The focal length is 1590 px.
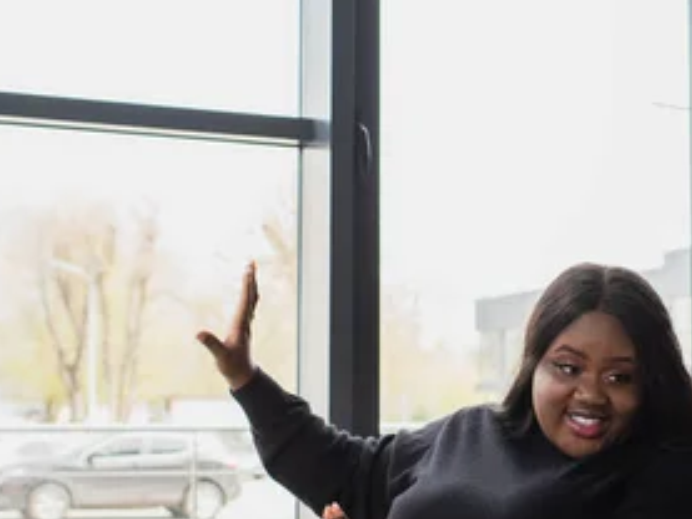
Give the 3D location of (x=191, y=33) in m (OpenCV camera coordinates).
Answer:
(-0.28, -0.41, 2.90)

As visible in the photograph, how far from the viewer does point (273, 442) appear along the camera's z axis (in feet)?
8.63

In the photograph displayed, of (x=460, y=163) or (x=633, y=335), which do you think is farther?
(x=460, y=163)

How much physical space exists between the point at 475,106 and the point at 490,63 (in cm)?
10

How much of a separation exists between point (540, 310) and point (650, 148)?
0.86 m

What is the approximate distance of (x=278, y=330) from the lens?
2960 mm

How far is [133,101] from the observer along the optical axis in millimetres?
2830

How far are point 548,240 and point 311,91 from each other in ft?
1.91

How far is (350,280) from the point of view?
9.40ft

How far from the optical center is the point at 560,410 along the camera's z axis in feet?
7.97

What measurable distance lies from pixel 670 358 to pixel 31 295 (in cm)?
109

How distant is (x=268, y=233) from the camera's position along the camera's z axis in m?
2.97

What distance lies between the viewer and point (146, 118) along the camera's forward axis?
281 cm

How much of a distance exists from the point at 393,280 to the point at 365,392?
23cm

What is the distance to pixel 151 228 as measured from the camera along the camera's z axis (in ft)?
9.42

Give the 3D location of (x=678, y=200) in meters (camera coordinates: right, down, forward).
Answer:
(0.70, -0.12, 3.29)

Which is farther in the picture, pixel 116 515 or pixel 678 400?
pixel 116 515

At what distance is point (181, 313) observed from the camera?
9.40 ft

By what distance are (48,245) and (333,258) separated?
495mm

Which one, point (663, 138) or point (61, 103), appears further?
point (663, 138)

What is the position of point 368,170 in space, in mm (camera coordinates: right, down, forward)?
(42, -163, 2924)
